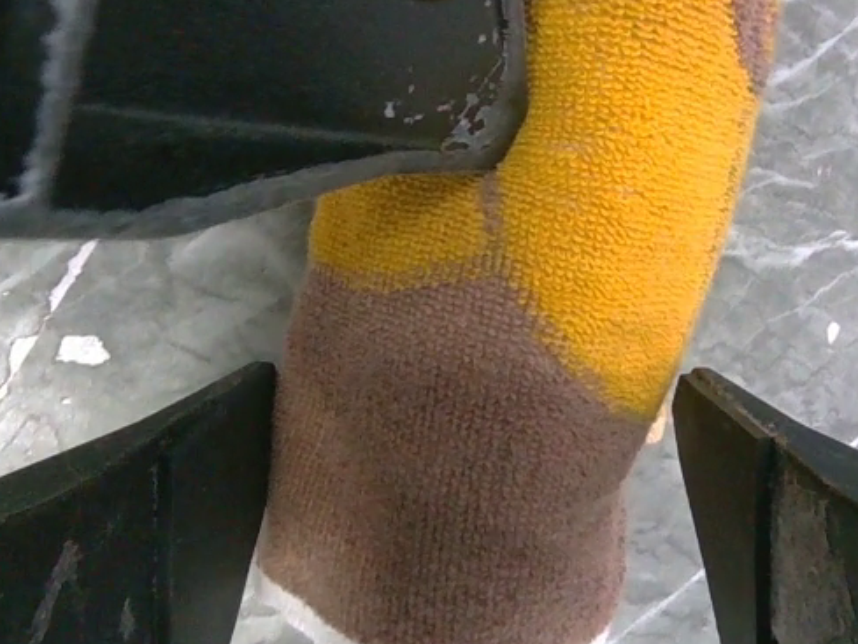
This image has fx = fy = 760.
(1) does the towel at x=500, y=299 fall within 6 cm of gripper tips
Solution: yes
